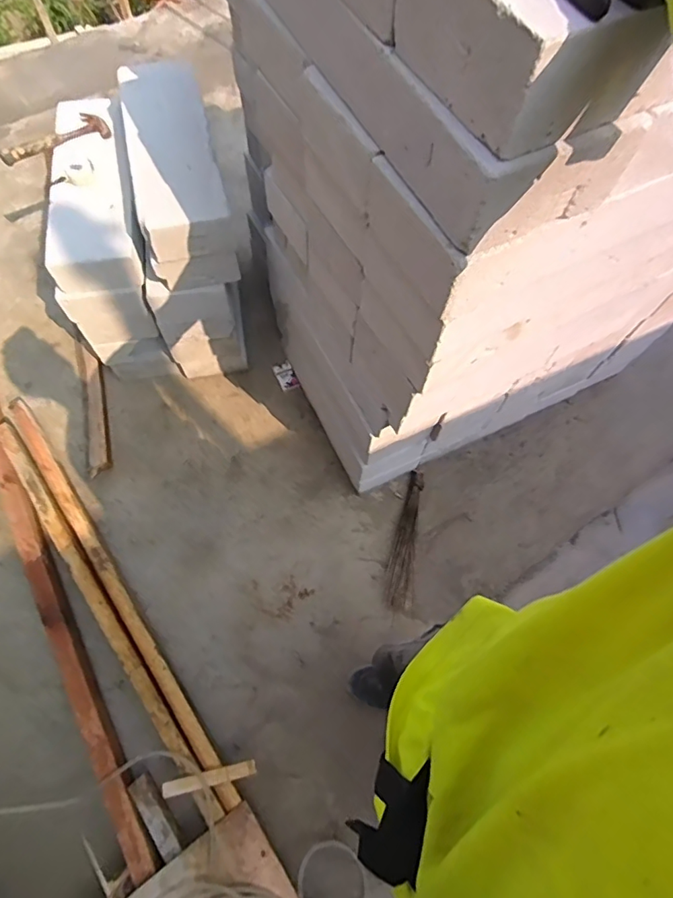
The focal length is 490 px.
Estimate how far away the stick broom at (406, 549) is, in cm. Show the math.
Opposite edges: (410, 472), (394, 612)
Real size ≈ 39.8 cm
Apparent size = sqrt((410 - 394)^2 + (612 - 472)^2) = 141 px
Depth = focal length * real size / apparent size = 490 * 39.8 / 141 = 138.3 cm
